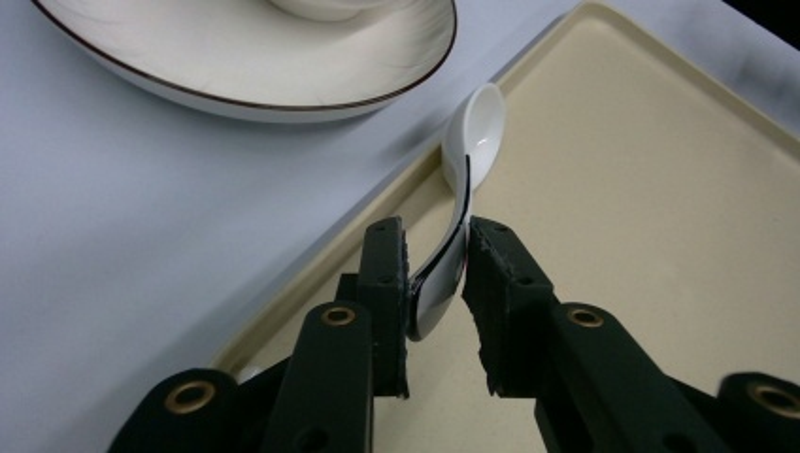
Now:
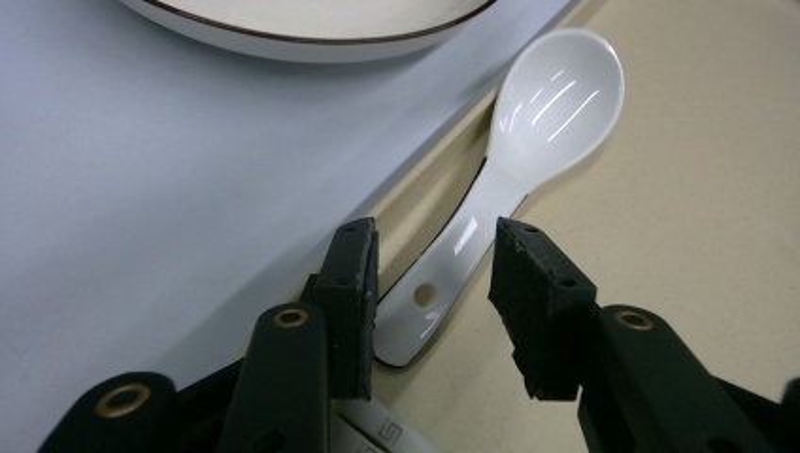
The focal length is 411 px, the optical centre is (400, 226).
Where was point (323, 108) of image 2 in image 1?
[282, 159]
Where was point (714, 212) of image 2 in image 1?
[615, 252]
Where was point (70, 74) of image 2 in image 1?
[48, 123]
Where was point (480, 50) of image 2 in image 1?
[422, 110]
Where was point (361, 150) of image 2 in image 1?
[314, 196]
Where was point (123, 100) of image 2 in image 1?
[97, 148]
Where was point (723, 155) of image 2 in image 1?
[624, 204]
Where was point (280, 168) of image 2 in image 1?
[241, 212]
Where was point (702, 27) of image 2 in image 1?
[610, 95]
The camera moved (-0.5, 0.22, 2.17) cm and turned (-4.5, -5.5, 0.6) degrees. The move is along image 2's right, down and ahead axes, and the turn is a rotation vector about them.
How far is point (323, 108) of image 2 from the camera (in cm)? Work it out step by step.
In image 1: (282, 159)
Lens distortion: small
With the camera's turn undone = (282, 159) rotated by (4.5, 5.5, -0.6) degrees = (321, 128)
Disparity in y = 128 - 108 = 20 px
Pixels from centre = 128 - 226 = -98 px
Depth = (focal length · move down - pixels from centre · move ahead) / disparity = (411 · 0.22 - (-98) · 2.17) / 20 = (90.42 - (-212.66)) / 20 = 303.08 / 20 = 15.2 cm
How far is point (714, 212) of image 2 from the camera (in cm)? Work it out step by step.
In image 1: (615, 252)
Lens distortion: small
With the camera's turn undone = (615, 252) rotated by (4.5, 5.5, -0.6) degrees = (668, 218)
Disparity in x = 668 - 714 = -46 px
Pixels from centre = 668 - 400 = 268 px
Depth = (focal length · move right - pixels from centre · move ahead) / disparity = (411 · (-0.5) - 268 · 2.17) / (-46) = (-205.5 - 581.56) / (-46) = -787.06 / (-46) = 17.1 cm
